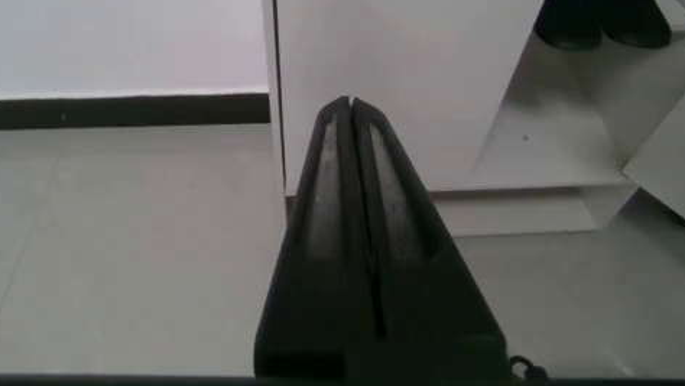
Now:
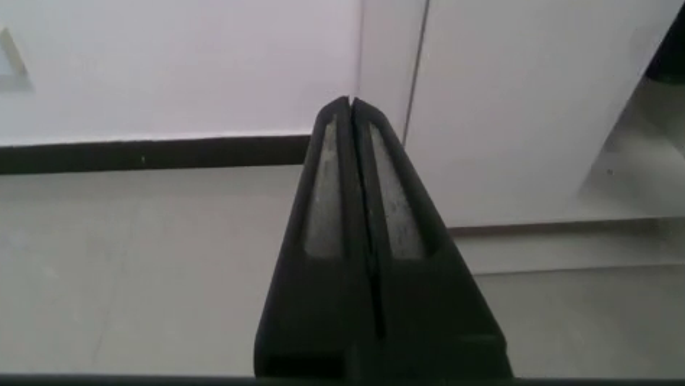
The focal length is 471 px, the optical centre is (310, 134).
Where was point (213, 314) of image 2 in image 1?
[116, 274]
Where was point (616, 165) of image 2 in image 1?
[533, 131]
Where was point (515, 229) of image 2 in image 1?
[431, 193]
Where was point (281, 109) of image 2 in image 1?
[195, 67]
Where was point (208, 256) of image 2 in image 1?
[118, 216]
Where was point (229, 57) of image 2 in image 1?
[132, 12]
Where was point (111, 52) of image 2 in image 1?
[8, 6]
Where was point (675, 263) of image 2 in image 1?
[591, 230]
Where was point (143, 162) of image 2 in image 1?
[60, 121]
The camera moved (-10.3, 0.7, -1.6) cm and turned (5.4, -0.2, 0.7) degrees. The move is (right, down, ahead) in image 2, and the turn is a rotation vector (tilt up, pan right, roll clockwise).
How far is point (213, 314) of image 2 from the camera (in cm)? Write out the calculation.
In image 1: (116, 274)
Lens distortion: small
Without the rotation = (116, 274) rotated by (-5.4, 0.2, -0.7) degrees = (113, 326)
Disparity in x = 113 - 213 = -100 px
Pixels from centre = 113 - 310 = -197 px
Depth = (focal length * move right - pixels from centre * move ahead) / disparity = (471 * (-10.3) - (-197) * (-1.6)) / (-100) = (-4851.3 - 315.2) / (-100) = -5166.5 / (-100) = 51.7 cm
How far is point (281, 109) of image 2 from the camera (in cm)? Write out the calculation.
In image 1: (195, 67)
Lens distortion: small
Without the rotation = (195, 67) rotated by (-5.4, 0.2, -0.7) degrees = (197, 113)
Disparity in x = 197 - 281 = -84 px
Pixels from centre = 197 - 310 = -113 px
Depth = (focal length * move right - pixels from centre * move ahead) / disparity = (471 * (-10.3) - (-113) * (-1.6)) / (-84) = (-4851.3 - 180.8) / (-84) = -5032.1 / (-84) = 59.9 cm
